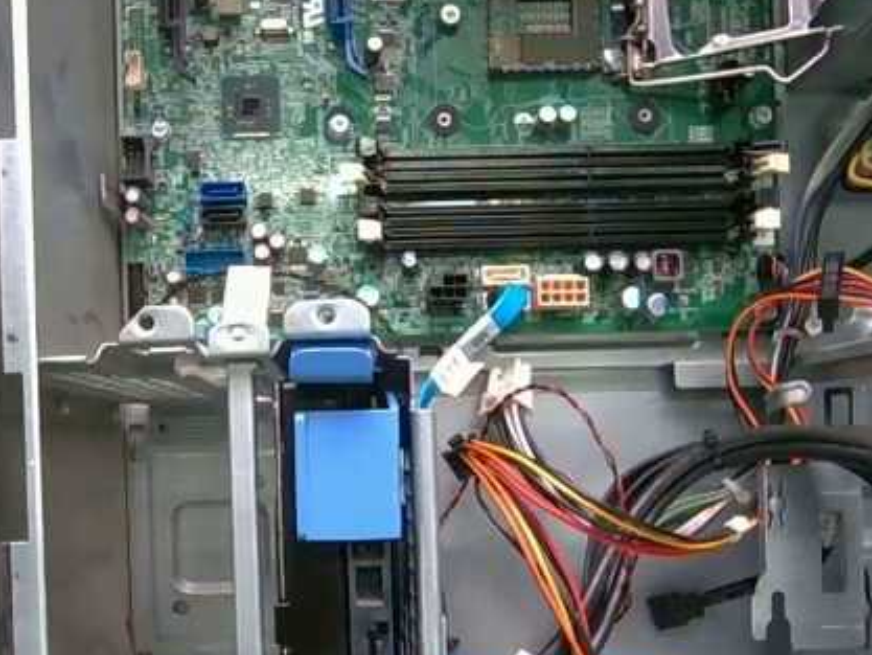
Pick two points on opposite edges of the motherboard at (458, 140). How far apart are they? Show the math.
Real span ≈ 23.8 cm
Endpoints: (122, 140), (770, 140)
Span in the image = 770 − 122 = 648 px
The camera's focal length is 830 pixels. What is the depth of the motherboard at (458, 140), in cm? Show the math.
Distance from the camera = focal length × real span ÷ span in the image = 830 × 23.8 ÷ 648 = 30.5 cm
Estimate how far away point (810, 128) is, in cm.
31.4
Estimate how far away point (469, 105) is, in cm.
30.4
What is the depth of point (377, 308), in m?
0.304
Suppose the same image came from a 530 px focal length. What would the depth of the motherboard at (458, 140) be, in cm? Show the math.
Distance from the camera = focal length × real span ÷ span in the image = 530 × 23.8 ÷ 648 = 19.5 cm
